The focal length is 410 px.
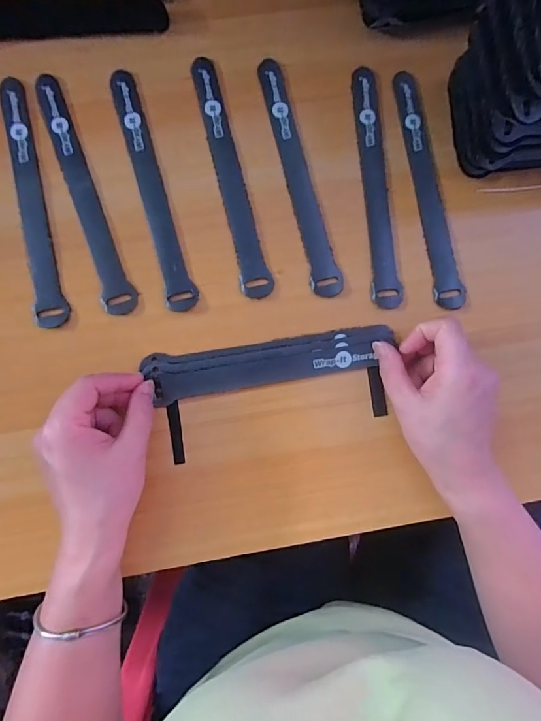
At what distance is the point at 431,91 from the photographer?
1.160 feet

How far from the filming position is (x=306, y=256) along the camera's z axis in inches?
13.16

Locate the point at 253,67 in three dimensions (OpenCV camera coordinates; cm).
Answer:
(-1.4, -25.1, 35.0)

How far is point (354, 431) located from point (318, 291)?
11.7 centimetres

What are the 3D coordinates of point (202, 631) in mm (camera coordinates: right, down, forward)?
(-62, 248, 374)

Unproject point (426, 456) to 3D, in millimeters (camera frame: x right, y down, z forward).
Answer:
(112, 69, 293)

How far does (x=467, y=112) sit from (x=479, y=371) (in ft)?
0.69

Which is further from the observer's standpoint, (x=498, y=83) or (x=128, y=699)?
(x=128, y=699)

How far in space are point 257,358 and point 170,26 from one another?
29.6 cm

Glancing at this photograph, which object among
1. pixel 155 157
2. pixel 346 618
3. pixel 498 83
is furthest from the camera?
pixel 346 618

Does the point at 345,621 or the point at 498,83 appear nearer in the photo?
the point at 498,83

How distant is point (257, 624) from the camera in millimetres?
365

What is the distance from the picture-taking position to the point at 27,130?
0.34 metres

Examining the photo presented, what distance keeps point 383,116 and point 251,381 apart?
253 millimetres

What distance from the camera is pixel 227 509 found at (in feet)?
1.05

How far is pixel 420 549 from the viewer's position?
0.39 meters

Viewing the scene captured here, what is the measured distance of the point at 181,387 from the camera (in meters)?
0.32

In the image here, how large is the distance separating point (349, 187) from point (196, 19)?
0.653 ft

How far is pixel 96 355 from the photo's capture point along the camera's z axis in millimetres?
320

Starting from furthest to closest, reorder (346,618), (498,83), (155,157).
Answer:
(346,618) > (155,157) > (498,83)

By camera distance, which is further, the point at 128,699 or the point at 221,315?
the point at 128,699

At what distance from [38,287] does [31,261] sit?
2.2 centimetres

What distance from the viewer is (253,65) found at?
0.35 metres
